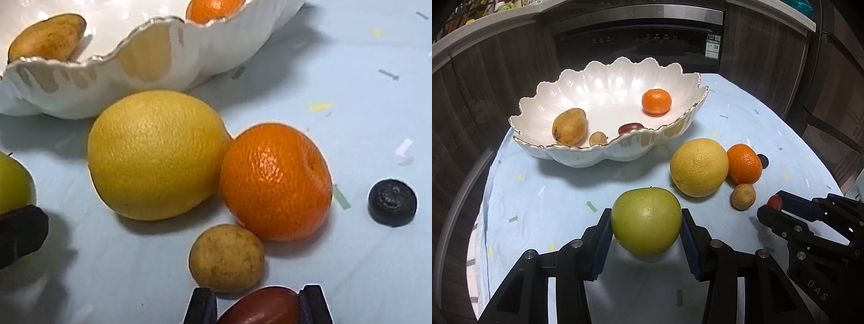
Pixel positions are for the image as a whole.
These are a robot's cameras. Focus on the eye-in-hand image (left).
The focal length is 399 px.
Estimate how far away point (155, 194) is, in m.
0.148
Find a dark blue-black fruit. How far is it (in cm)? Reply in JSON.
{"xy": [392, 202], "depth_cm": 15.7}
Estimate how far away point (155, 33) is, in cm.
15.6
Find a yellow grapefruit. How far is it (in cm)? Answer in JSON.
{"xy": [156, 155], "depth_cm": 14.3}
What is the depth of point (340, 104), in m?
0.219
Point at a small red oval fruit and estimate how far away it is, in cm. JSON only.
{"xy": [254, 322], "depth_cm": 10.6}
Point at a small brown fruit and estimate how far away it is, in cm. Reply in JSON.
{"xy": [225, 258], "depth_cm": 13.5}
